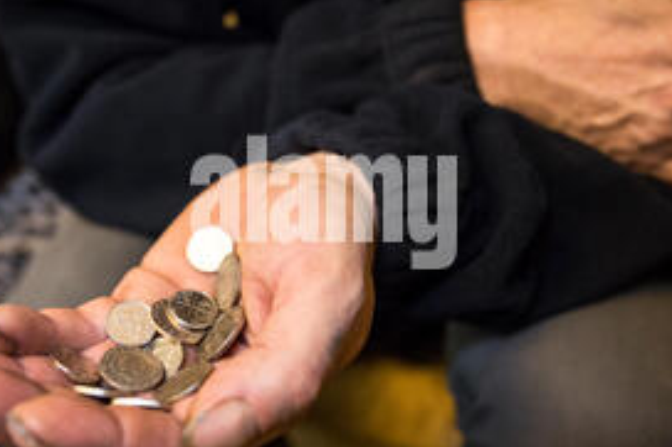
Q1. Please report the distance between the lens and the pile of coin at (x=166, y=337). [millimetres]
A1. Maybe 524 millimetres.

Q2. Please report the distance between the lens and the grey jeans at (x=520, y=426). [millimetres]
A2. Maybe 673 millimetres.

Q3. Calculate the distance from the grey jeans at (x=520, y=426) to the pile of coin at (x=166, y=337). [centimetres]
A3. Straight line: 23.7 centimetres.

